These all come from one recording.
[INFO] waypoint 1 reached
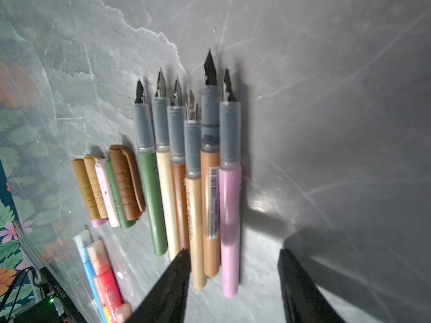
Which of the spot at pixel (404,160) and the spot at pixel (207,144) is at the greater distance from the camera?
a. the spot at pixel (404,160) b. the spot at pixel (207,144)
b

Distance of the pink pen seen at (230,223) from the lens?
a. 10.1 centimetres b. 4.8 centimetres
a

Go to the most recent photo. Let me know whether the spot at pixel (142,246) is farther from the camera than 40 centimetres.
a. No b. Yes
a

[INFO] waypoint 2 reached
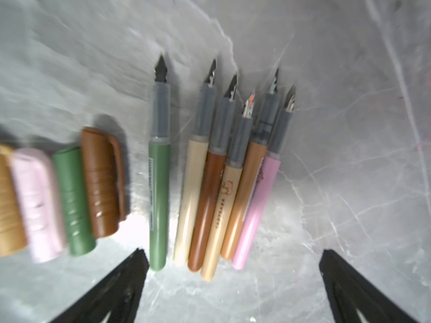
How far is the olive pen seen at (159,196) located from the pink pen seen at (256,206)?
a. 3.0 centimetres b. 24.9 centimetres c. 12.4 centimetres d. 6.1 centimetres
d

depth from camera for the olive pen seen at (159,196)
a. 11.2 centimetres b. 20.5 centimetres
a

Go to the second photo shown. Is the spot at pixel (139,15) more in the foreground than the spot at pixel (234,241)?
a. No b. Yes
b

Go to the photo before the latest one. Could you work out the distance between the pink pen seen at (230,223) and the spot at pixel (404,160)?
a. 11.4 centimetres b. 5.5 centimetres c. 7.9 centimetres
c

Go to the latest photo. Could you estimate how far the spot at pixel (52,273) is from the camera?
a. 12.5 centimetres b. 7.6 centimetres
a

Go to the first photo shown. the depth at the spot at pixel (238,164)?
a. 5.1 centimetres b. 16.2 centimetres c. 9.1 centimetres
c

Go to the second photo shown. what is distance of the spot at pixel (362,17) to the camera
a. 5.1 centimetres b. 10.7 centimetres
b

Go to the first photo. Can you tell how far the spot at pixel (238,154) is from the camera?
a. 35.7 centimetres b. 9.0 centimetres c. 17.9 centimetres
b

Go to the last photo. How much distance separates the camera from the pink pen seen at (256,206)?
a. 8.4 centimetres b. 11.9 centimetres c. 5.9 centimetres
b

